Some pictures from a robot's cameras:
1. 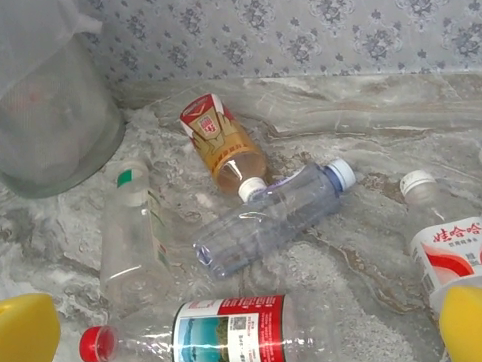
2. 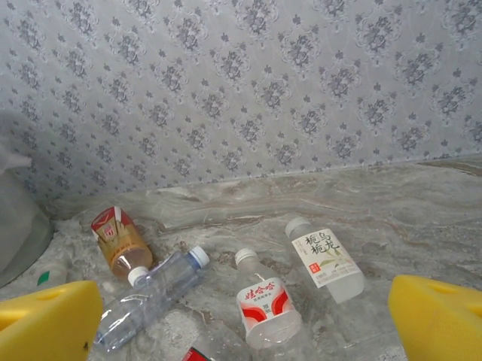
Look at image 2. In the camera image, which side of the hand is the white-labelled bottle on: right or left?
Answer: right
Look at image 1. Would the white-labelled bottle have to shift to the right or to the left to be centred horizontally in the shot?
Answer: left
